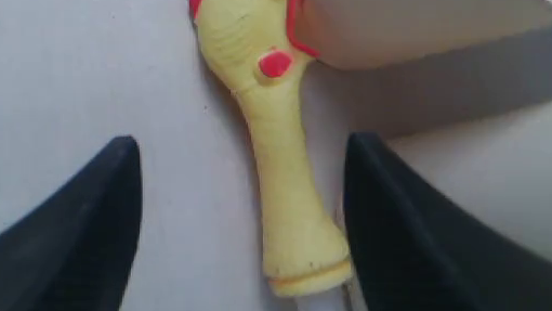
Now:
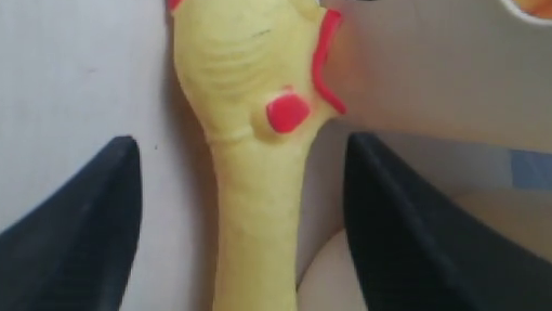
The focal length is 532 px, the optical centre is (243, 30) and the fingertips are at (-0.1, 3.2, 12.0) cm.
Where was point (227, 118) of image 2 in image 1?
[237, 76]
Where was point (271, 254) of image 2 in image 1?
[284, 154]
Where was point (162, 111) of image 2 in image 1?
[204, 83]
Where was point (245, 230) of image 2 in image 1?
[265, 143]
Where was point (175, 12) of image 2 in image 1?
[196, 19]
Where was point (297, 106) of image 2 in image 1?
[280, 58]
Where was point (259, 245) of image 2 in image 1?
[275, 150]
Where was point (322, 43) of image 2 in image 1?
[289, 14]
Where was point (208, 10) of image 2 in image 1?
[209, 12]
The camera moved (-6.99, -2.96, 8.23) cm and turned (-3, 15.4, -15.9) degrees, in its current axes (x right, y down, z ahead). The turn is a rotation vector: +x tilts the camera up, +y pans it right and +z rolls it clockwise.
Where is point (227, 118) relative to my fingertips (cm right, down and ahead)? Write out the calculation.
Same point in image 1: (237, 76)
Lens distortion: small
Without the rotation = (237, 76) rotated by (3, -15.4, 15.9) degrees = (83, 26)
Parallax in x = 83 - 227 = -144 px
Pixels from centre = 83 - 243 = -160 px
Depth = (focal length × move right - pixels from centre × move ahead) / parallax = (532 × (-6.99) - (-160) × 8.23) / (-144) = (-3718.68 - (-1316.8)) / (-144) = -2401.88 / (-144) = 16.7 cm
Right of the camera = (x - centre x) × depth / focal length = (227 - 243) × 16.7 / 532 = -0.5 cm
Down from the camera = (y - centre y) × depth / focal length = (118 - 30) × 16.7 / 532 = 2.8 cm
From the fingertips = (right, down, depth) - fingertips = (-0.5, 2.8, 16.7) - (-0.1, 3.2, 12.0) = (-0.4, -0.4, 4.7) cm
Between the fingers? no
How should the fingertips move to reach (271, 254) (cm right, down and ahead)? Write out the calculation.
Same point in image 1: (284, 154)
Lens distortion: small
Without the rotation = (284, 154) rotated by (3, -15.4, 15.9) degrees = (109, 114)
Parallax in x = 109 - 271 = -162 px
Pixels from centre = 109 - 243 = -134 px
Depth = (focal length × move right - pixels from centre × move ahead) / parallax = (532 × (-6.99) - (-134) × 8.23) / (-162) = (-3718.68 - (-1102.82)) / (-162) = -2615.86 / (-162) = 16.1 cm
Right of the camera = (x - centre x) × depth / focal length = (271 - 243) × 16.1 / 532 = 0.8 cm
Down from the camera = (y - centre y) × depth / focal length = (254 - 30) × 16.1 / 532 = 6.8 cm
From the fingertips = (right, down, depth) - fingertips = (0.8, 6.8, 16.1) - (-0.1, 3.2, 12.0) = (0.9, 3.6, 4.1) cm
Between the fingers? no
